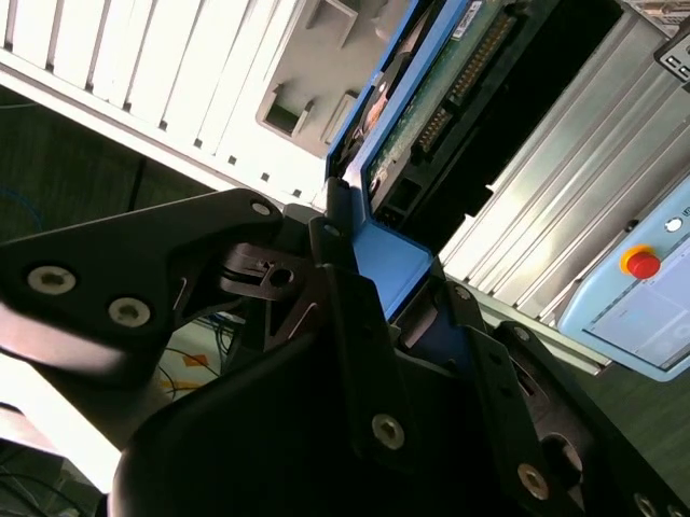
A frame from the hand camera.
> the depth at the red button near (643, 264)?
The red button near (643, 264) sits about 45 cm away.
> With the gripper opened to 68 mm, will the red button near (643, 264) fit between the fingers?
Yes
